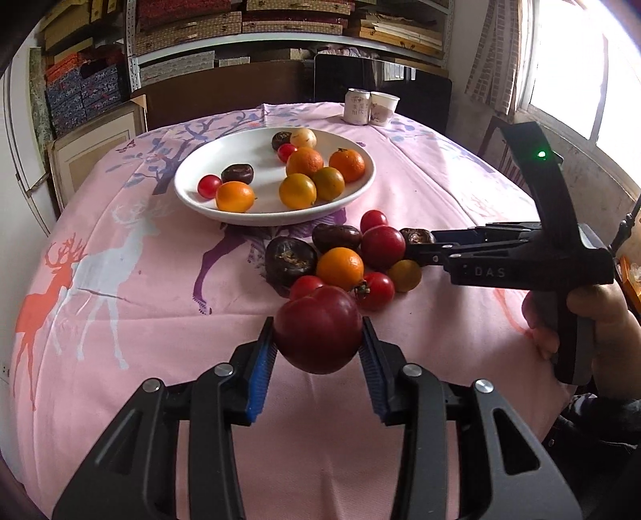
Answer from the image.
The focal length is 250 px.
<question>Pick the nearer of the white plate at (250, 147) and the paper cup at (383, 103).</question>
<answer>the white plate</answer>
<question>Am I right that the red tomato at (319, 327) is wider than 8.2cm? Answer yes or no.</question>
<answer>no</answer>
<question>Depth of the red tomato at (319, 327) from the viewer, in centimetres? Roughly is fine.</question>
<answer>10cm</answer>
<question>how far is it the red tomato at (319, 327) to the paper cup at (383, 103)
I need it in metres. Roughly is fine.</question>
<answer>0.60m</answer>
